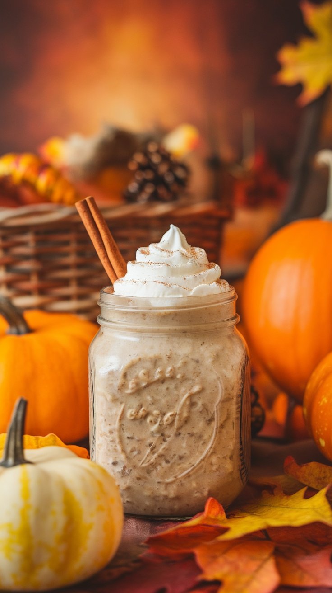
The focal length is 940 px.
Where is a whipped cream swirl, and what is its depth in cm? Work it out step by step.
Pixel: (170, 270)
Edges: (115, 282), (220, 269)
Apparent size = √((220 - 115)² + (282 - 269)²) = 106 px
Real size ≈ 5.4 cm
Distance = focal length · real size / apparent size = 940 · 5.4 / 106 = 47.9 cm
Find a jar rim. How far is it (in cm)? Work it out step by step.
Pixel: (163, 302)
Edges: (98, 302), (236, 298)
Apparent size = √((236 - 98)² + (302 - 298)²) = 138 px
Real size ≈ 6.9 cm
Distance = focal length · real size / apparent size = 940 · 6.9 / 138 = 47.0 cm
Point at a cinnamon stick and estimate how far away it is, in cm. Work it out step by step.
Pixel: (102, 238)
Edges: (83, 199), (120, 277)
Apparent size = √((120 - 83)² + (277 - 199)²) = 86 px
Real size ≈ 4.8 cm
Distance = focal length · real size / apparent size = 940 · 4.8 / 86 = 52.5 cm
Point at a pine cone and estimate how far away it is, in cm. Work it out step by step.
Pixel: (155, 176)
Edges: (124, 191), (183, 163)
Apparent size = √((183 - 124)² + (191 - 163)²) = 65 px
Real size ≈ 5.1 cm
Distance = focal length · real size / apparent size = 940 · 5.1 / 65 = 73.8 cm
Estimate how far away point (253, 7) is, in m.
0.966
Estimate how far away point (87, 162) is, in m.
0.822
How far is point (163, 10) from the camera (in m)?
0.962
